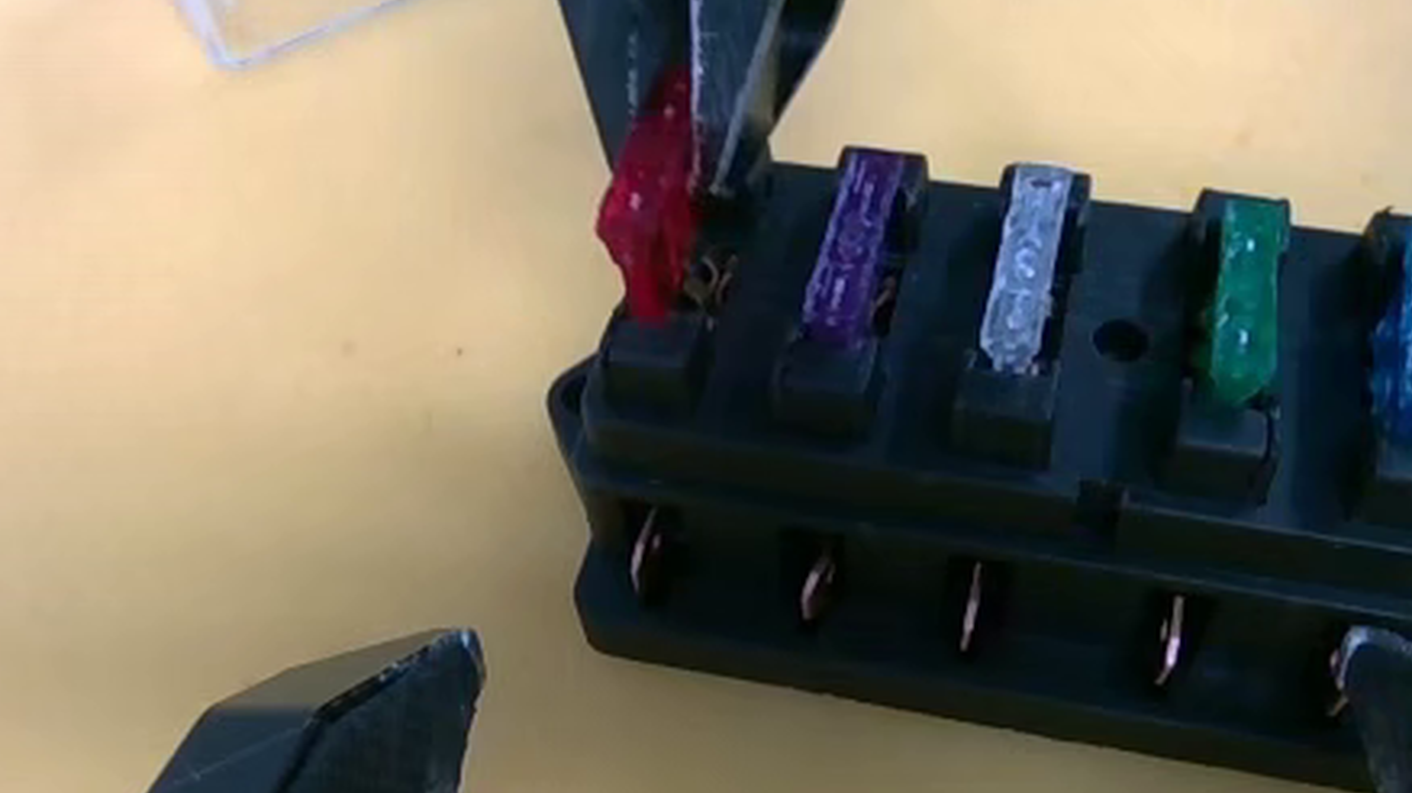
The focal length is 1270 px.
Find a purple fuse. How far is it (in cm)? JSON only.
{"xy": [862, 253], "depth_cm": 10.8}
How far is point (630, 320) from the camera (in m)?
0.109
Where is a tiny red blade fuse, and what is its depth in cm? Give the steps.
Position in the image: (646, 227)
Edges: (647, 101), (647, 323)
Size in the image = 323 - 101 = 222 px
Physical size ≈ 1.8 cm
Distance = focal length · physical size / size in the image = 1270 · 1.8 / 222 = 10.3 cm
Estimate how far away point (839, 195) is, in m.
0.111
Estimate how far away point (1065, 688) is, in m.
0.117
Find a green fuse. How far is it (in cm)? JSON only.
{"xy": [1239, 317], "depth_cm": 10.4}
